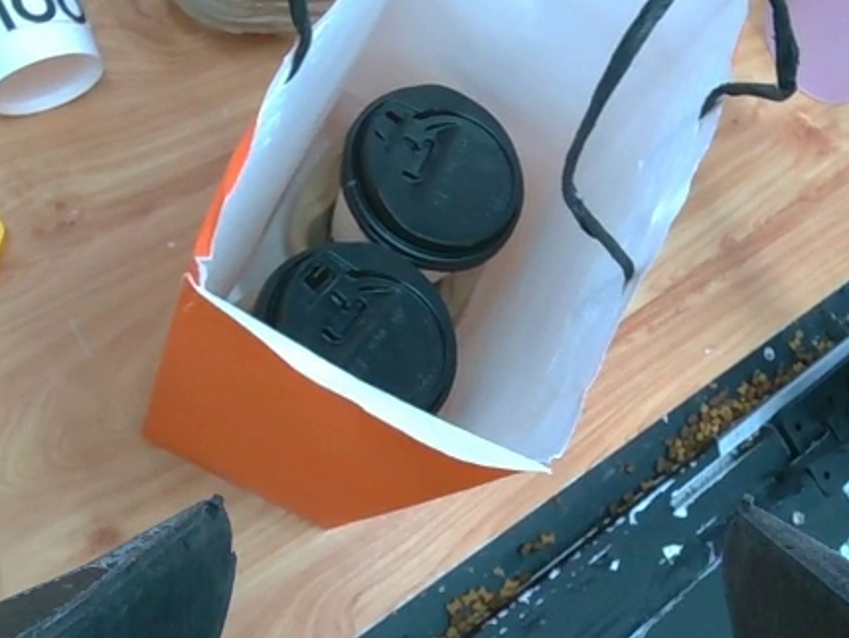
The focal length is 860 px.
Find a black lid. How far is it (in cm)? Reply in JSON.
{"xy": [431, 170], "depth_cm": 39.4}
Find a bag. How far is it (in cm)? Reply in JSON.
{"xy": [514, 18], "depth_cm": 37.3}
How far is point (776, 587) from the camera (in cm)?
12.2
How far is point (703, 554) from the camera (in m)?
0.562
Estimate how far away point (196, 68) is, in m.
0.492
